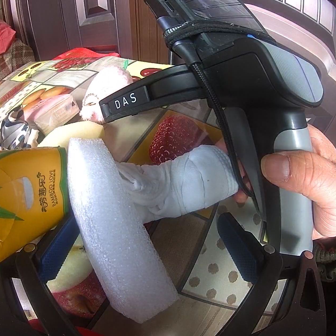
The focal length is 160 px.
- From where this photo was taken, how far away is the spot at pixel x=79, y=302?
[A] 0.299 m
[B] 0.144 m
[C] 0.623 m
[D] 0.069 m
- [D]
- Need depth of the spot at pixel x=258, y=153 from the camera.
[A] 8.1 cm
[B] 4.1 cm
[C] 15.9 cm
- [A]
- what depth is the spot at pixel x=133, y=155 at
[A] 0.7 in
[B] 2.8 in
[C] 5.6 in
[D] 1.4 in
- [C]
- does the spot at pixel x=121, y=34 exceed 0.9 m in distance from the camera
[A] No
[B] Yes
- [A]
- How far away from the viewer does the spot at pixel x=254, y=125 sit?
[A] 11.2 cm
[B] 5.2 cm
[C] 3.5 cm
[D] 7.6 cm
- [D]
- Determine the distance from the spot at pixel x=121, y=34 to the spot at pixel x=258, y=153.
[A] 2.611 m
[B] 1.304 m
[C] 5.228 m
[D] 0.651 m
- [D]
